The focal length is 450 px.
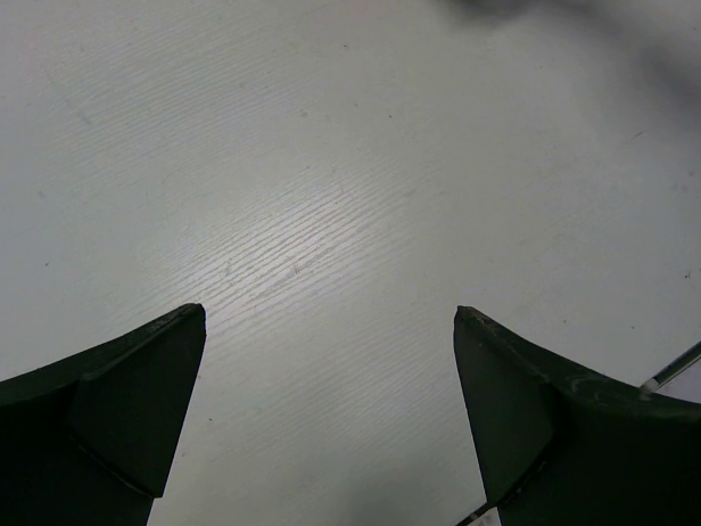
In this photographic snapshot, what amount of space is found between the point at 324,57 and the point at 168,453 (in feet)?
1.06

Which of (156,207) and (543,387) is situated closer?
(543,387)

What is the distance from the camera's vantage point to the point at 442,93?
0.36 metres

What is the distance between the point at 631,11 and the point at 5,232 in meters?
0.54

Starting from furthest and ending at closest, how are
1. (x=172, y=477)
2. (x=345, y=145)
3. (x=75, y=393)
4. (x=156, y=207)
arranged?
(x=345, y=145) → (x=156, y=207) → (x=172, y=477) → (x=75, y=393)

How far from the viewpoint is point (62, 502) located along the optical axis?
76 mm

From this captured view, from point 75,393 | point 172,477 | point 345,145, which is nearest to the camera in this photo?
point 75,393

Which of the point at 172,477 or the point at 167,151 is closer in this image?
the point at 172,477

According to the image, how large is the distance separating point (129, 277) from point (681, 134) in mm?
448

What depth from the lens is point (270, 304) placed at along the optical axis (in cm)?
31.1

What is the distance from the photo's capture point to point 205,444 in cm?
28.8

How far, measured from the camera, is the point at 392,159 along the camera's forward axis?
343 millimetres

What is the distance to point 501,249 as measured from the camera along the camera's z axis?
0.34 metres

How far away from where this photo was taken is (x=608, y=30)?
1.273ft

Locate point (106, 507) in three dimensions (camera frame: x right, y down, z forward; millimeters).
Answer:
(-50, 50, 89)

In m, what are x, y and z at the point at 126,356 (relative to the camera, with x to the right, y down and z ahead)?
(-0.050, 0.021, 0.097)

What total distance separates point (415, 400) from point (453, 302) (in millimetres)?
74

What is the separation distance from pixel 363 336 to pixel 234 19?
27.1 cm

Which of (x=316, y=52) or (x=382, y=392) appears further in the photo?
(x=316, y=52)

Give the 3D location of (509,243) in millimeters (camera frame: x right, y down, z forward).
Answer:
(119, -15, 337)

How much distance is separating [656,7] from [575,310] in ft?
0.95

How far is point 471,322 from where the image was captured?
0.423 ft

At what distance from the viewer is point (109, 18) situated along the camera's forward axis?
34.7 centimetres
